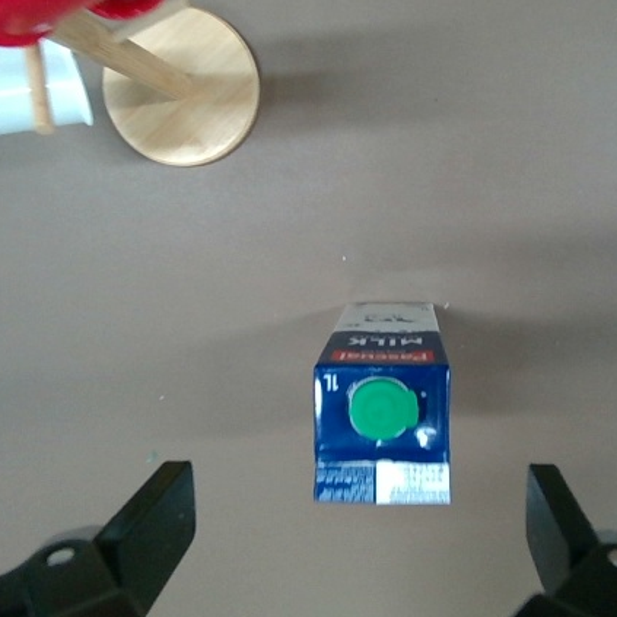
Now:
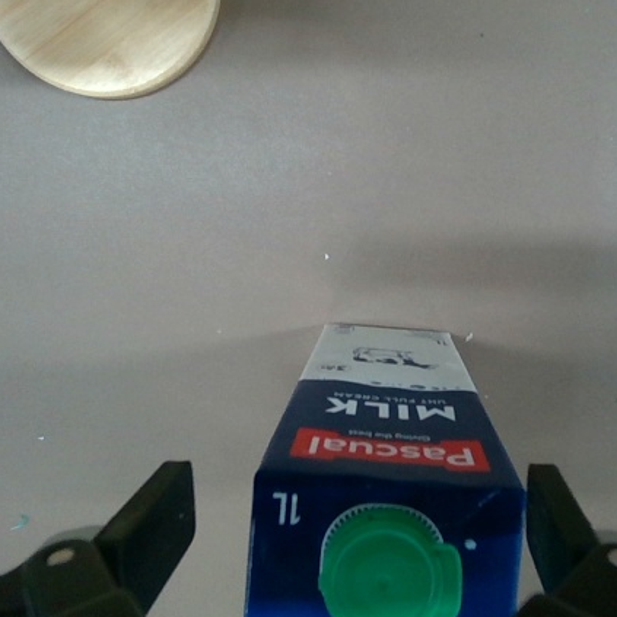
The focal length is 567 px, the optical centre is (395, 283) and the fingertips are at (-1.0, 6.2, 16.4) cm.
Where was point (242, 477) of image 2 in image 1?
[300, 415]
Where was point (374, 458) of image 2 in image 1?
[374, 359]
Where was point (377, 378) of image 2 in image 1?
[378, 328]
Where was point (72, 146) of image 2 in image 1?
[170, 199]
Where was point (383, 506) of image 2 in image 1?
[379, 378]
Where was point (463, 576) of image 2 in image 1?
[418, 407]
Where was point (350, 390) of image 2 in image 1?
[362, 334]
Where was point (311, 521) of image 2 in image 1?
[343, 387]
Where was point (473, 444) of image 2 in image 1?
[428, 351]
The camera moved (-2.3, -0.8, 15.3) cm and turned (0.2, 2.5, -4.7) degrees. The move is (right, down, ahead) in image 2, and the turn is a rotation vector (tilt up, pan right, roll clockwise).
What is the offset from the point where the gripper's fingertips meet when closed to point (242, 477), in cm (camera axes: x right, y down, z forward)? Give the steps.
In image 1: (300, 415)
Lens distortion: small
Corrected for the turn = (300, 415) rotated by (-0.2, -2.5, 4.7) degrees = (264, 409)
Parallax in y = 409 − 477 = -68 px
Pixels from centre = 409 − 283 = 126 px
Depth = (focal length × move down − pixels from centre × move ahead) / parallax = (567 × (-0.8) − 126 × 15.3) / (-68) = (-453.6 − 1927.8) / (-68) = -2381.4 / (-68) = 35.0 cm
Right of the camera = (x − centre x) × depth / focal length = (242 − 395) × 35.0 / 567 = -9.4 cm
Down from the camera = (y − centre y) × depth / focal length = (477 − 283) × 35.0 / 567 = 12.0 cm
From the fingertips = (right, down, depth) − fingertips = (-9.4, 12.0, 35.0) − (-1.0, 6.2, 16.4) = (-8.4, 5.8, 18.6) cm
Between the fingers? no
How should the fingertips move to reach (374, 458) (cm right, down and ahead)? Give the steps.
In image 1: (374, 359)
Lens distortion: small
Corrected for the turn = (374, 359) rotated by (-0.2, -2.5, 4.7) degrees = (343, 358)
Parallax in y = 358 − 458 = -100 px
Pixels from centre = 358 − 283 = 75 px
Depth = (focal length × move down − pixels from centre × move ahead) / parallax = (567 × (-0.8) − 75 × 15.3) / (-100) = (-453.6 − 1147.5) / (-100) = -1601.1 / (-100) = 16.0 cm
Right of the camera = (x − centre x) × depth / focal length = (374 − 395) × 16.0 / 567 = -0.6 cm
Down from the camera = (y − centre y) × depth / focal length = (458 − 283) × 16.0 / 567 = 4.9 cm
From the fingertips = (right, down, depth) − fingertips = (-0.6, 4.9, 16.0) − (-1.0, 6.2, 16.4) = (0.4, -1.3, -0.4) cm
Between the fingers? maybe
